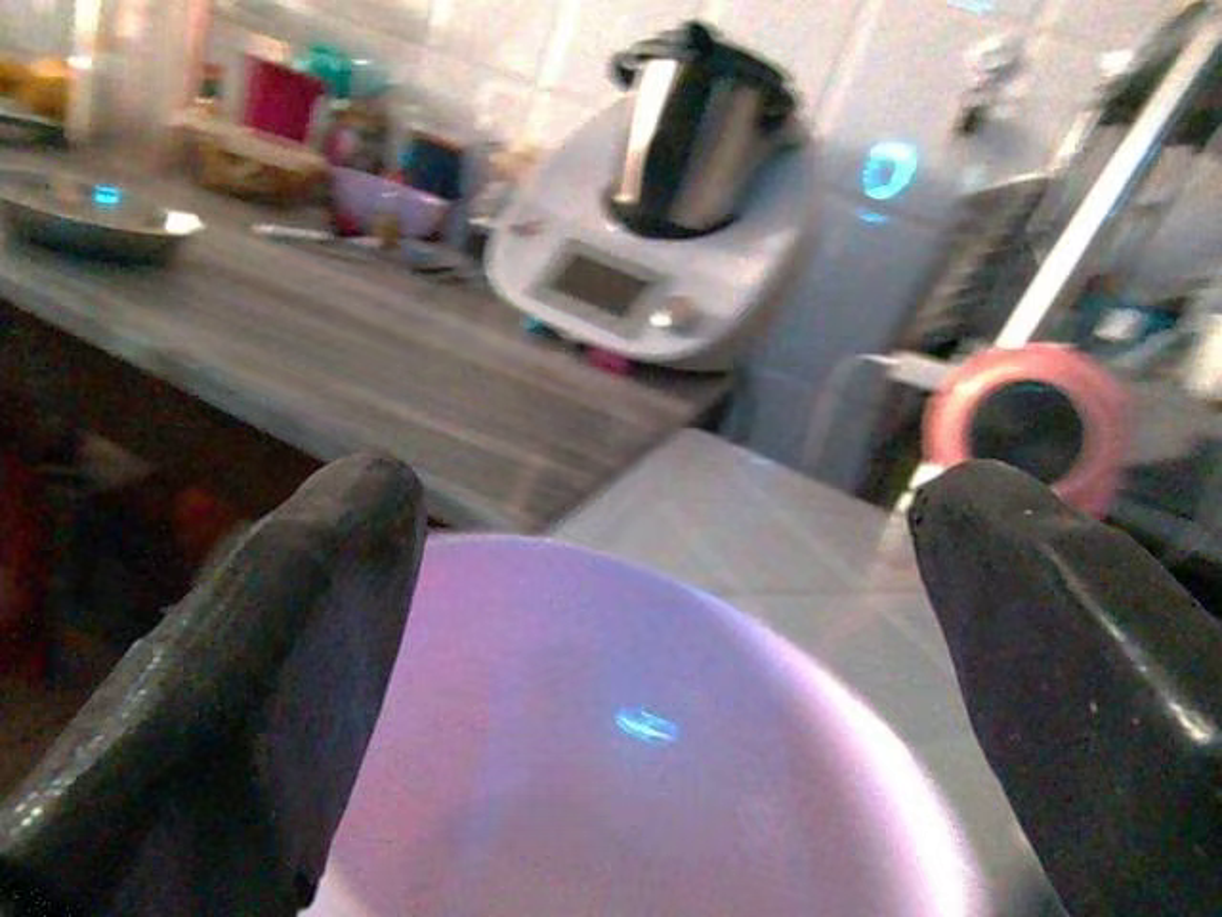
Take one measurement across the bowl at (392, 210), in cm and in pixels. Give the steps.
Real size ≈ 13.3 cm
Edge pixels: (332, 193), (440, 224)
Size in the image = sqrt((440 - 332)^2 + (224 - 193)^2) = 112 px
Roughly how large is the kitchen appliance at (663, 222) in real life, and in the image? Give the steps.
Real size ≈ 30.5 cm
Edge pixels: (585, 340), (768, 66)
Size in the image = sqrt((768 - 585)^2 + (340 - 66)^2) = 329 px
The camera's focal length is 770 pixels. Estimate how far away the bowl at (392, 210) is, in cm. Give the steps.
Depth = focal length * real size / size in the image = 770 * 13.3 / 112 = 91.4 cm
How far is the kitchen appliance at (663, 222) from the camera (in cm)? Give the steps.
Depth = focal length * real size / size in the image = 770 * 30.5 / 329 = 71.4 cm
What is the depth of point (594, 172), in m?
0.81
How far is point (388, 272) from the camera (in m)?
0.79
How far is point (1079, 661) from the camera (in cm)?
6.7
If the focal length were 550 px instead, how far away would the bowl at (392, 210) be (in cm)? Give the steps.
Depth = focal length * real size / size in the image = 550 * 13.3 / 112 = 65.3 cm
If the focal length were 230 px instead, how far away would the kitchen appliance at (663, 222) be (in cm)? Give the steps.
Depth = focal length * real size / size in the image = 230 * 30.5 / 329 = 21.3 cm
